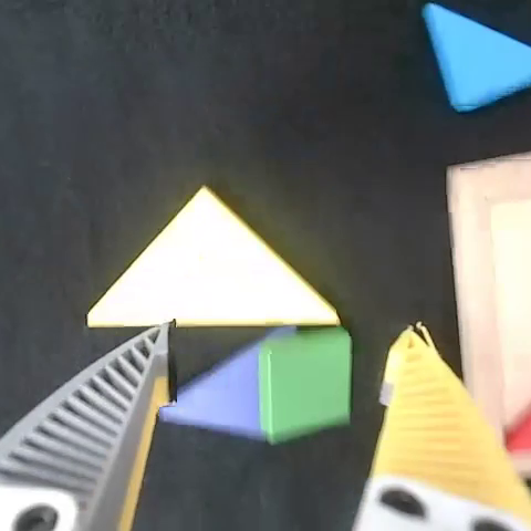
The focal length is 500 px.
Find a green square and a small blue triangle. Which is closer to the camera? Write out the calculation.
Green square: at (306, 365), depth ≈ 17.9 cm
Small blue triangle: at (486, 65), depth ≈ 15.5 cm
Comparison: 15.5 < 17.9
Closer: small blue triangle
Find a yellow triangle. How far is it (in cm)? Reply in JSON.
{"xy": [206, 273], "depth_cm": 18.2}
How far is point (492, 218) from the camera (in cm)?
16.6
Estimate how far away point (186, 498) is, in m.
0.210
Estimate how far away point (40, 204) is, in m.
0.179
